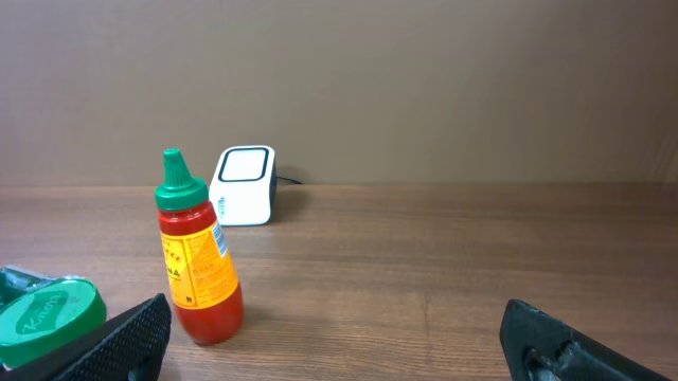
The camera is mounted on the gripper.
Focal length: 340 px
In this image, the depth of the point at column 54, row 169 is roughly 0.69 m.
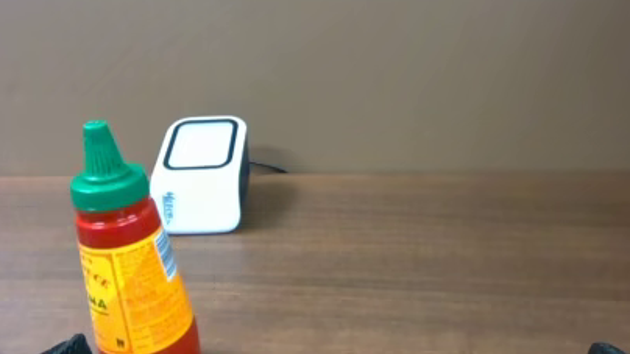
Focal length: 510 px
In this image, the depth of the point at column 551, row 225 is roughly 0.50 m.
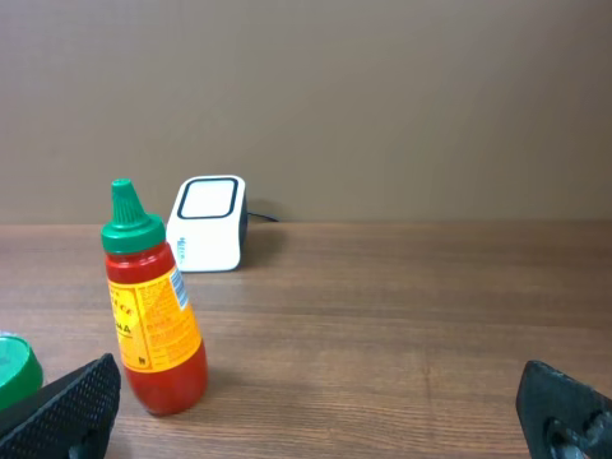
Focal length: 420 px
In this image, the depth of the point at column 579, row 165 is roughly 0.57 m.
